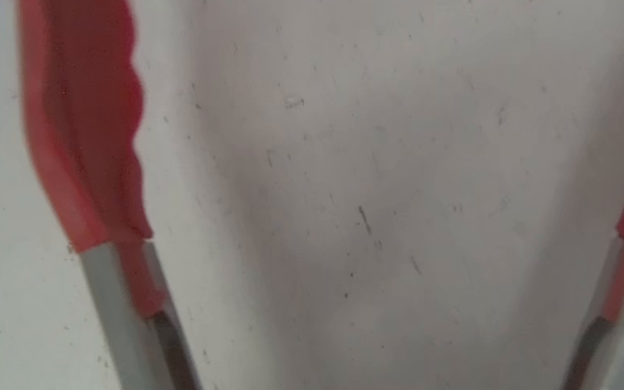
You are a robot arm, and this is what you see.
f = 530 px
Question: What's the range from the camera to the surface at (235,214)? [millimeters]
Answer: Looks like 130 millimeters.

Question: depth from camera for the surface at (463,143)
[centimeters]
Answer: About 11.4 centimeters.

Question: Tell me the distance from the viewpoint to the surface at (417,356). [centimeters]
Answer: About 11.4 centimeters from the camera.

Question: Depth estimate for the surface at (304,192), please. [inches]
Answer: Depth: 4.9 inches.

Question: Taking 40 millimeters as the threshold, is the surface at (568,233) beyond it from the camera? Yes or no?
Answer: Yes.

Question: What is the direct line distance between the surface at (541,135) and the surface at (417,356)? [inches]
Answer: Straight line: 2.0 inches.

